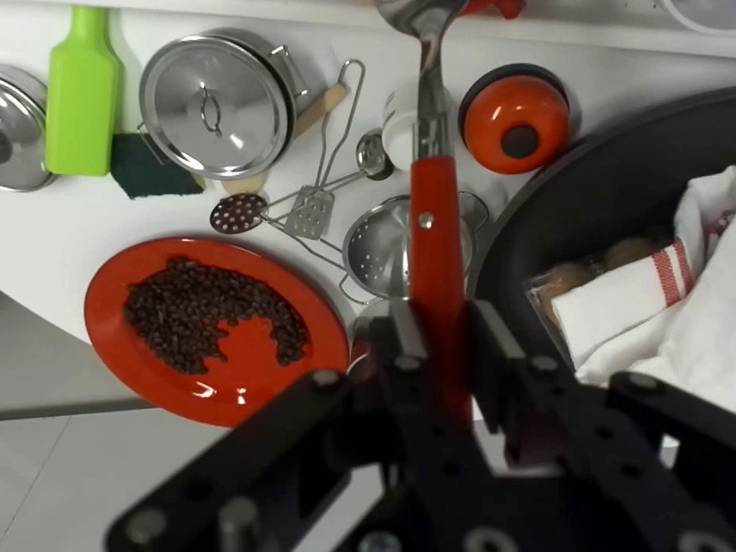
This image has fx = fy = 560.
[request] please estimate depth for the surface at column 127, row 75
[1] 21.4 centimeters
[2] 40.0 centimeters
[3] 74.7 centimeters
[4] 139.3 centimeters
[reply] 2
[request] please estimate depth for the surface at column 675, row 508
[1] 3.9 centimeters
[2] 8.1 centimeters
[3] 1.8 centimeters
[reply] 2
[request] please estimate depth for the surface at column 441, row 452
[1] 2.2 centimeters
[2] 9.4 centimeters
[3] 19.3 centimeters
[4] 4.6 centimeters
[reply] 2
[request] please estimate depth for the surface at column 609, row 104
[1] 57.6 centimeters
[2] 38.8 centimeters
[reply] 2
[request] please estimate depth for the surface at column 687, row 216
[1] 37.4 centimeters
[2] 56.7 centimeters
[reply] 1
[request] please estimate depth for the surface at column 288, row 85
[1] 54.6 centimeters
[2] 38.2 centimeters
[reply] 2
